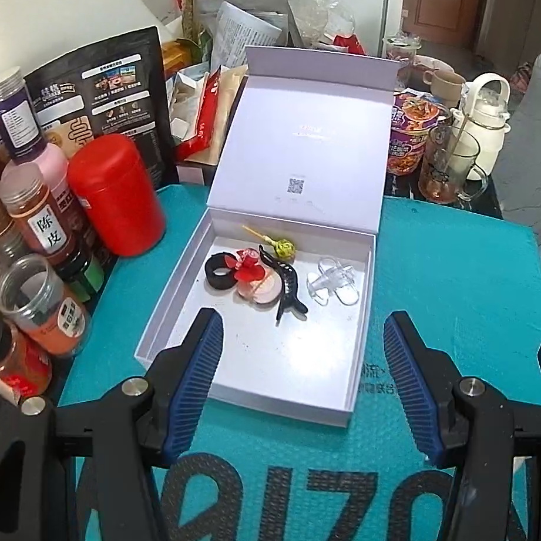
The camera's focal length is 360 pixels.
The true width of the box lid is 22 centimeters.
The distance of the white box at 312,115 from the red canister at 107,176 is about 28 centimeters.
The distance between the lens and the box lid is 47 centimeters.
